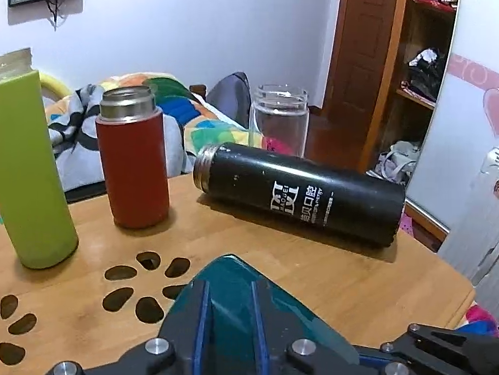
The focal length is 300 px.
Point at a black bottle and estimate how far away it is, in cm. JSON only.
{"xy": [345, 202], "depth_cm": 25.7}
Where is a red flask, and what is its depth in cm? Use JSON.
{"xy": [129, 126], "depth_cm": 22.9}
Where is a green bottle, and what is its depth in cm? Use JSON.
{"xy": [6, 103], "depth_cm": 15.6}
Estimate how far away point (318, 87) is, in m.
2.44
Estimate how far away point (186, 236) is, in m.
0.28
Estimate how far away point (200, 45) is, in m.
1.71
